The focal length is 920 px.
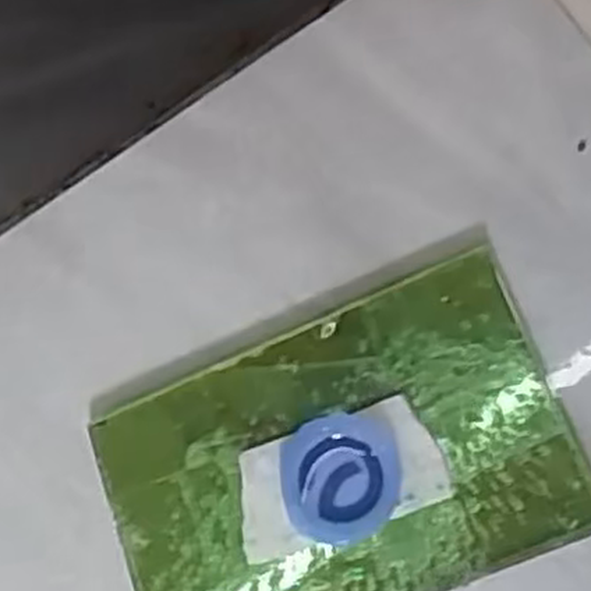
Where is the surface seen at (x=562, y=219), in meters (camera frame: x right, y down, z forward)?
(0.065, -0.018, 0.221)

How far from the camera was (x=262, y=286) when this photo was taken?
22.1 cm

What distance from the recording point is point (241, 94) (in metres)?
0.224

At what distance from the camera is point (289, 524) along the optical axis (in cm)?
21.1

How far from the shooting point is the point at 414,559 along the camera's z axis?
214 millimetres

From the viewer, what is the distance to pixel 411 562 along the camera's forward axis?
21.4 cm

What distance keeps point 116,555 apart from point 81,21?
0.234 m

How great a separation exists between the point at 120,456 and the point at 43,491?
2.0 cm

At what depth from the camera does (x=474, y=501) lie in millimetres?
214

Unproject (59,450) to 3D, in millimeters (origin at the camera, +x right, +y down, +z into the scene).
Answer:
(-54, 35, 222)

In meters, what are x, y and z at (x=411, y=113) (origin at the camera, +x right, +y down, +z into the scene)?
(0.029, -0.045, 0.222)

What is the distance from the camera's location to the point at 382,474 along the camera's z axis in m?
0.210

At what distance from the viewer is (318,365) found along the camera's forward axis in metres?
0.219

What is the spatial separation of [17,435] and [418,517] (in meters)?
0.095

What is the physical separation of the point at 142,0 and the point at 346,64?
183 mm

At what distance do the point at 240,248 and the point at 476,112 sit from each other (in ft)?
0.220

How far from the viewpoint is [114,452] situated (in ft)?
0.719

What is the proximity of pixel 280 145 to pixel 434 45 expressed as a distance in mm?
46
